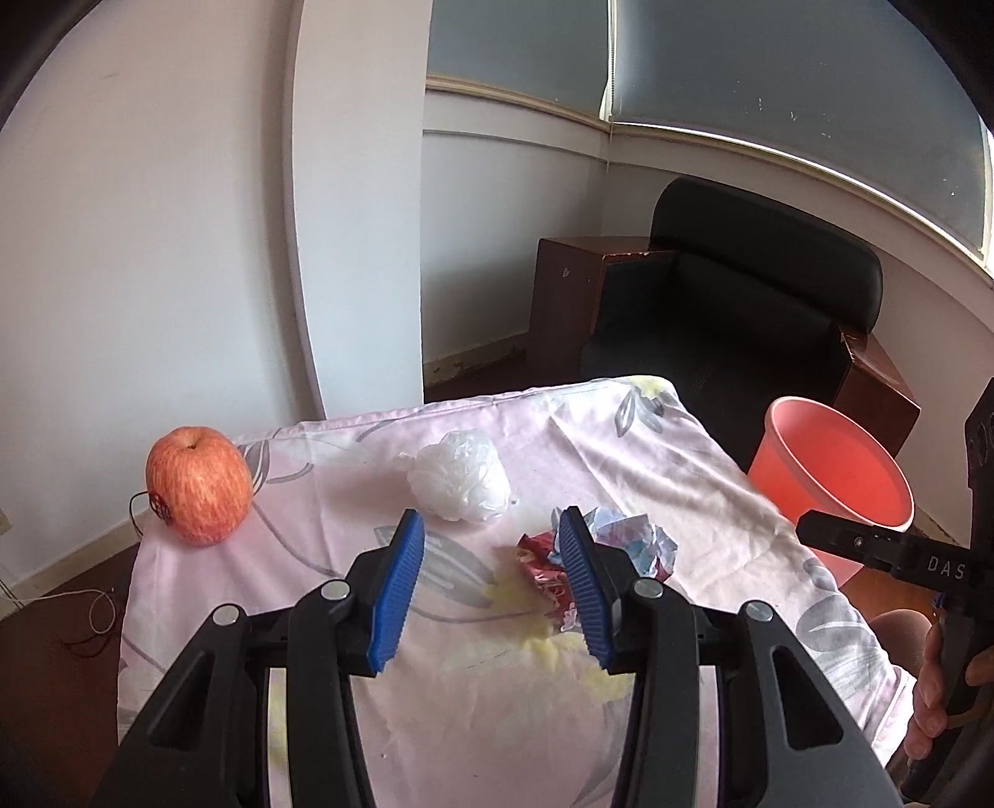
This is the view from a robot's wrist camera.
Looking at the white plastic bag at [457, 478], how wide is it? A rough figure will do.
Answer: About 6 cm
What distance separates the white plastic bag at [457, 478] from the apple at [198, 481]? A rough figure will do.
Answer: About 17 cm
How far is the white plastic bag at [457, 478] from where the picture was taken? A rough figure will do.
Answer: About 23 cm
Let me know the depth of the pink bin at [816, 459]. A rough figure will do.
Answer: About 37 cm
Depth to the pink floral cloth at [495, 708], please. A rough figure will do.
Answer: About 16 cm
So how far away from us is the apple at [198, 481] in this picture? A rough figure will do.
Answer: About 18 cm
